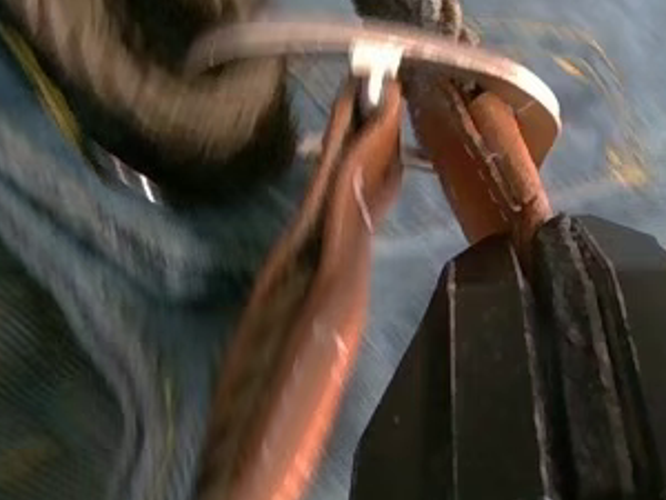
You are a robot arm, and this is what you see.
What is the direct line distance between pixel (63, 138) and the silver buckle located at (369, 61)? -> Taking depth into account, pixel (63, 138) and the silver buckle located at (369, 61) are 5.3 cm apart.
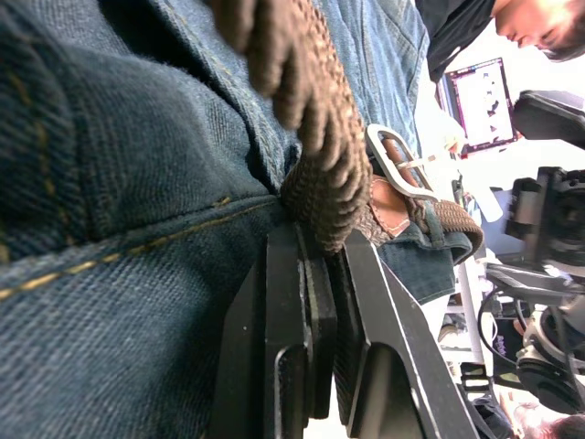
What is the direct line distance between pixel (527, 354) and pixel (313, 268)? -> Taking depth into account, pixel (527, 354) and pixel (313, 268) are 35.7 cm apart.
